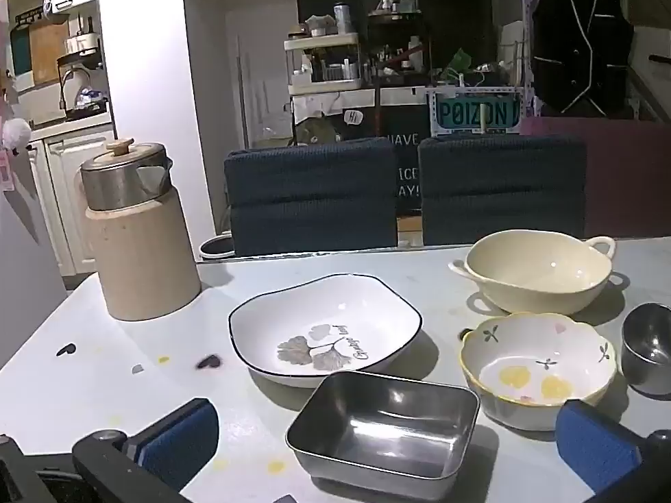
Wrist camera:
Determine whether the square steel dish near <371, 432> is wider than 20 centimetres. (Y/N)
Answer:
N
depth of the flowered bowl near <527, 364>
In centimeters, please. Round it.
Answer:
approx. 51 centimetres
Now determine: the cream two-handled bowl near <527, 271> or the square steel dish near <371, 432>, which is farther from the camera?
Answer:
the cream two-handled bowl
